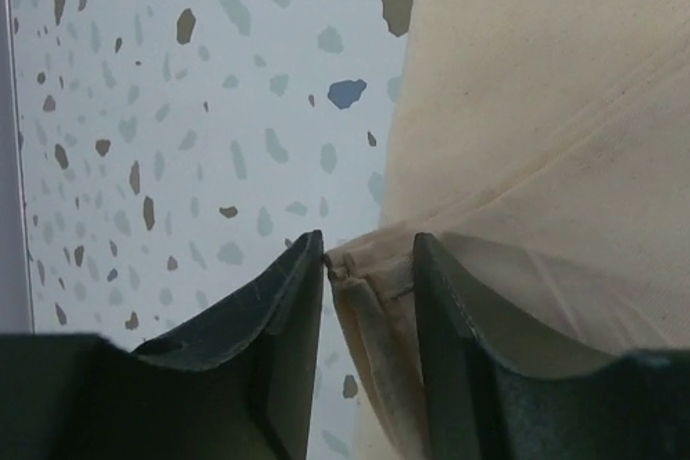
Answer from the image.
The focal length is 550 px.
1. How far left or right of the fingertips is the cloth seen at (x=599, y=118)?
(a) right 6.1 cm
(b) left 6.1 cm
a
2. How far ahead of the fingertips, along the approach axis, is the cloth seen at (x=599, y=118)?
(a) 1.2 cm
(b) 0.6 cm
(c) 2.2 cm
c
